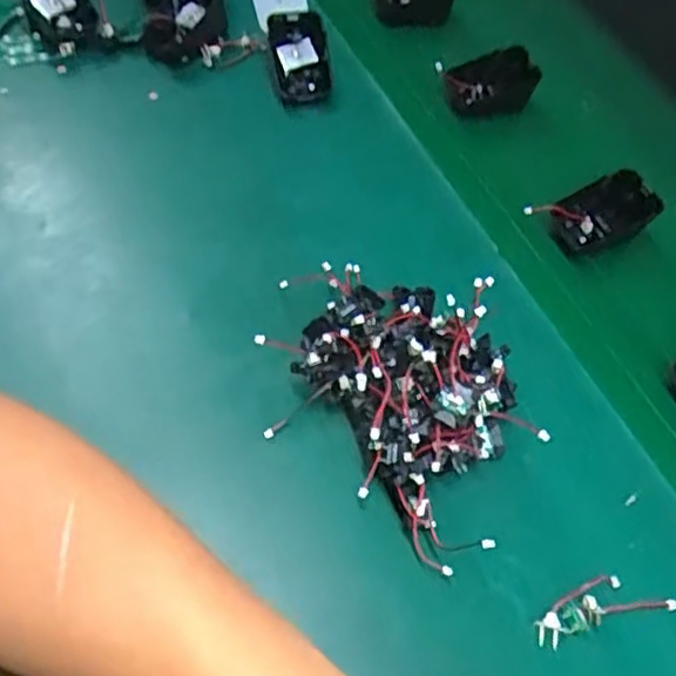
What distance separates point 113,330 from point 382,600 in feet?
0.709

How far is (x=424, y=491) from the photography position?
1.348 feet

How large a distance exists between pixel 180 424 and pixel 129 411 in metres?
0.030

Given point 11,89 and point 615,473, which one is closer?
point 615,473

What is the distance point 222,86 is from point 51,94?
0.124 meters

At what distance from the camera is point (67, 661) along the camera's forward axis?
308mm

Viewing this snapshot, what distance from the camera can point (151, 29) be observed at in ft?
1.876

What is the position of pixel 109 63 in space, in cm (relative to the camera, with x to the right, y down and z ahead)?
(-17.4, -20.9, 57.0)

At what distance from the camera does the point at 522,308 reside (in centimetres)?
49.1

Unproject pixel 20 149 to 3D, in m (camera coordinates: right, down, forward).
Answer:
(-0.217, -0.129, 0.512)

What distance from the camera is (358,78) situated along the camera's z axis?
567 millimetres

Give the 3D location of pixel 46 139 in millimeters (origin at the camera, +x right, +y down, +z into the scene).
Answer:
(-202, -138, 518)

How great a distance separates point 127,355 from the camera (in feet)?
1.478

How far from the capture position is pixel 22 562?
306mm

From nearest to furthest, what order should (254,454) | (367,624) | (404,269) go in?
(367,624) < (254,454) < (404,269)

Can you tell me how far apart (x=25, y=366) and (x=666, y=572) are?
373mm

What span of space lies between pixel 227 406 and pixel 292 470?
0.055m

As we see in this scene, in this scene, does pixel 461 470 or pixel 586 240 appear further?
pixel 586 240

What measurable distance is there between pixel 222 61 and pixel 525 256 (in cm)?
27.4

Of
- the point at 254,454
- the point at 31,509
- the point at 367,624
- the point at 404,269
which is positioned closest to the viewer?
the point at 31,509

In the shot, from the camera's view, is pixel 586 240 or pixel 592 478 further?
pixel 586 240

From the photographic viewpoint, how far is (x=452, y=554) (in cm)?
39.8

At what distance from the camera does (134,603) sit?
1.017 feet
